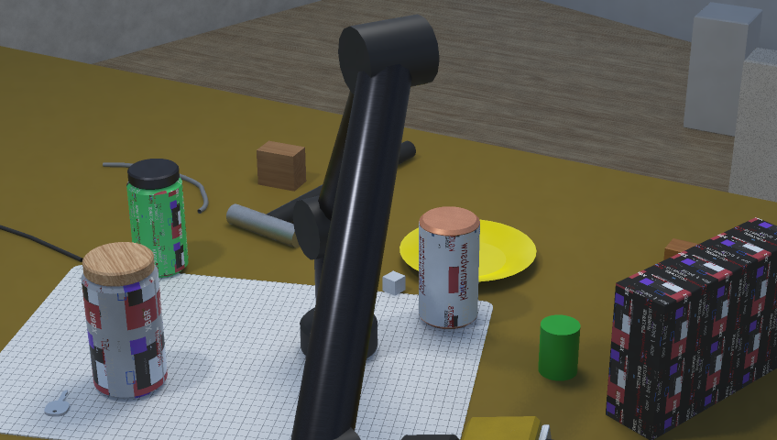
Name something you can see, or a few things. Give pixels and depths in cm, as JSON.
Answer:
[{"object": "key", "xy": [58, 406], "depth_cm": 135.5}, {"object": "cylinder", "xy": [559, 347], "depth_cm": 138.4}]

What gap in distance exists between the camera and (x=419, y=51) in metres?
1.187

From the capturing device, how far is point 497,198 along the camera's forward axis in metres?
1.797

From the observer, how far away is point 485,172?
1871 mm

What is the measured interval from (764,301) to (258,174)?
74.3cm

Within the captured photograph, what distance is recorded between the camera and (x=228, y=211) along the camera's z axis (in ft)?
5.631

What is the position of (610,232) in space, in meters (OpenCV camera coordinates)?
(0.280, 0.016, 1.706)

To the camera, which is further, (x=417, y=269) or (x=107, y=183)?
(x=107, y=183)

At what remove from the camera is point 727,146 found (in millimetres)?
4175

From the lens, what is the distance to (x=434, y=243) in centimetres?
144.5

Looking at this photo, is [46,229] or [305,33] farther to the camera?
[305,33]

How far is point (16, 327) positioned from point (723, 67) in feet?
10.111

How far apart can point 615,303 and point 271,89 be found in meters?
3.445

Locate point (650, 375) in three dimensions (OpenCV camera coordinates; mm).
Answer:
(247, 147, 1279)

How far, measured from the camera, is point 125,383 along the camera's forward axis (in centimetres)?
135.7

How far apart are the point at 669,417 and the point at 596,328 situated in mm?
202

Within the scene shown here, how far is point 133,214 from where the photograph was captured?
1569mm
